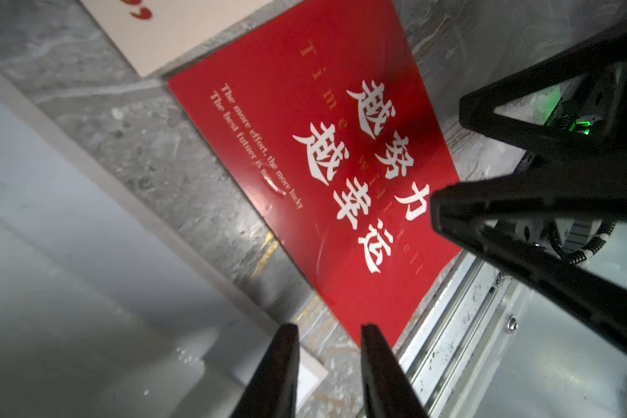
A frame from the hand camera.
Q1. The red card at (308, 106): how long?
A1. 0.139 meters.

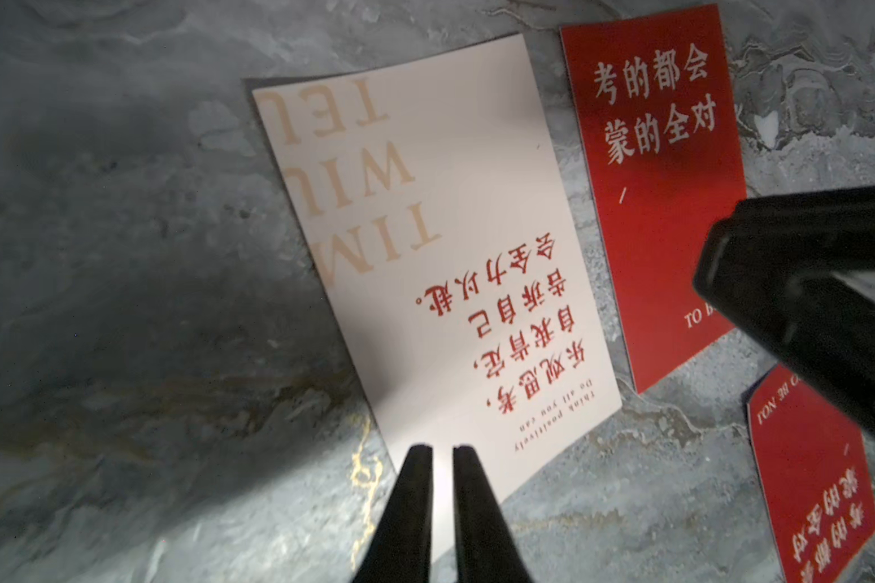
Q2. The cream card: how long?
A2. 0.143 meters.

